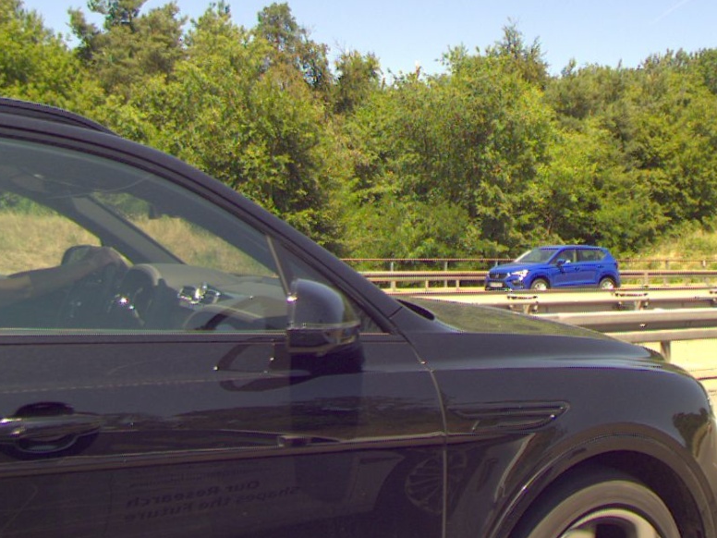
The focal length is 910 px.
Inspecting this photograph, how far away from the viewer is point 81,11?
48132 millimetres

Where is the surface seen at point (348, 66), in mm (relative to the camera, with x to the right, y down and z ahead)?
(-912, -16958, 78148)

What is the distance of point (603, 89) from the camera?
6523 cm

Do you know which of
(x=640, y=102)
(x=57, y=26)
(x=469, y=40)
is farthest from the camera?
(x=640, y=102)

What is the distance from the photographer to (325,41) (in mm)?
73703

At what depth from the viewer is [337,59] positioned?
250 ft

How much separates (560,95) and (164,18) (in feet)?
107

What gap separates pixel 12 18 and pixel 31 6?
876cm

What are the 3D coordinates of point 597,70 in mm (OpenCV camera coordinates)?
(17574, -14021, 66549)

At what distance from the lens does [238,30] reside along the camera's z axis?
41.8 m

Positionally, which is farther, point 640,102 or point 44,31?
point 640,102

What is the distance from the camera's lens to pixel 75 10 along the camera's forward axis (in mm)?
48231

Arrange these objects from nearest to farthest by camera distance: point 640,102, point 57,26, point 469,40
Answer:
point 57,26, point 469,40, point 640,102

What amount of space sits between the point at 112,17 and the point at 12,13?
914 centimetres

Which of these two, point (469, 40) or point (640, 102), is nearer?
point (469, 40)

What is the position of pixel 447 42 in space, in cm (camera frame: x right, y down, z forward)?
(573, -1407, 5836)

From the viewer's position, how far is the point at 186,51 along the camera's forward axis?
42081 mm

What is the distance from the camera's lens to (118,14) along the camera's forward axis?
4817 cm

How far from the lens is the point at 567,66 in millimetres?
66027

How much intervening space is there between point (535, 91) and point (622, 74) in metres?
6.15

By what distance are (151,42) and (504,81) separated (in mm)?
21858

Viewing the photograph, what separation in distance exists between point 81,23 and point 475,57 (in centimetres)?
2271
